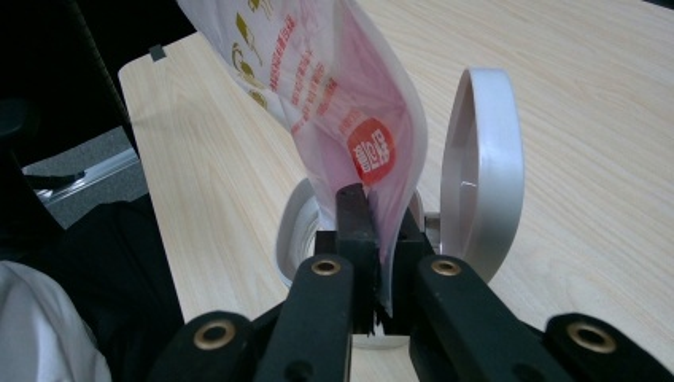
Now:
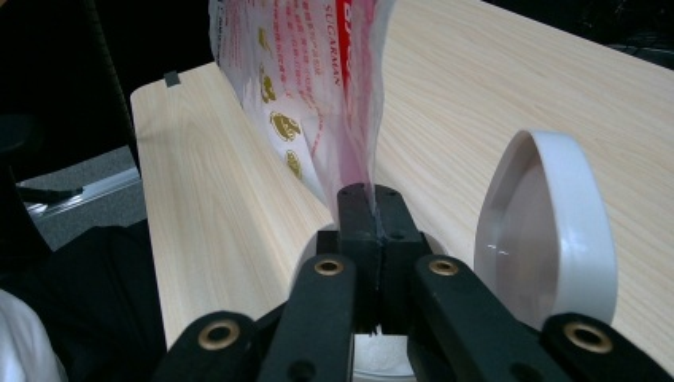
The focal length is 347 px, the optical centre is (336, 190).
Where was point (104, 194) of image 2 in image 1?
[105, 177]
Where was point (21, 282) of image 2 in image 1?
[40, 258]
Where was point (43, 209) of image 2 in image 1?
[49, 194]
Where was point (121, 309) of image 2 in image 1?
[135, 276]
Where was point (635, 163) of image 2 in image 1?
[611, 101]
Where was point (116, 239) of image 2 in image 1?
[123, 213]
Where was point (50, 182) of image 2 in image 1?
[51, 167]
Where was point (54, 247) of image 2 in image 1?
[65, 226]
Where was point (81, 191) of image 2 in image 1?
[83, 175]
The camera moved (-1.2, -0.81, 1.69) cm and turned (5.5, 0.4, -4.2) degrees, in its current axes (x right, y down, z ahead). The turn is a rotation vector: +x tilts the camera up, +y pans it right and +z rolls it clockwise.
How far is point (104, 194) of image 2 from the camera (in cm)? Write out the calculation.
In image 1: (105, 177)
Lens distortion: small
With the camera's turn undone = (105, 177) rotated by (-5.5, -0.4, 4.2) degrees = (102, 193)
Parallax in x = 102 - 104 = -2 px, too small to triangulate
Estimated depth ≈ 124.3 cm
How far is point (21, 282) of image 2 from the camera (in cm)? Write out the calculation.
In image 1: (40, 258)
Lens distortion: small
With the camera's turn undone = (40, 258) rotated by (-5.5, -0.4, 4.2) degrees = (24, 271)
Parallax in y = 271 - 282 = -11 px
Pixels from centre = 271 - 190 = 81 px
Depth = (focal length * move down - pixels from centre * move ahead) / parallax = (347 * (-0.81) - 81 * 1.69) / (-11) = (-281.07 - 136.89) / (-11) = -417.96 / (-11) = 38.0 cm
